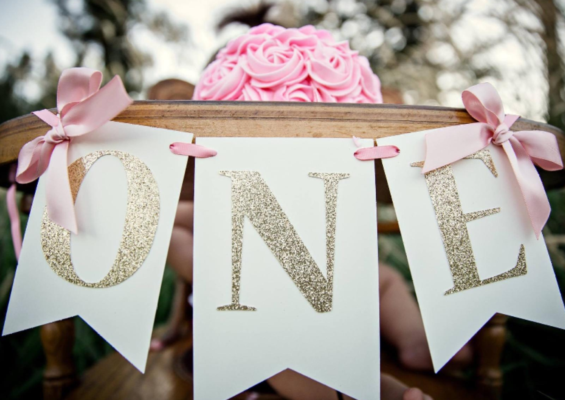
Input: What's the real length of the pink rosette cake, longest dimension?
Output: 14.9 cm
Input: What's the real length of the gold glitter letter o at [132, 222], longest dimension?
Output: 9.7 cm
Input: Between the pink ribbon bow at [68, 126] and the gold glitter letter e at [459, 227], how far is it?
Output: 28.7 cm
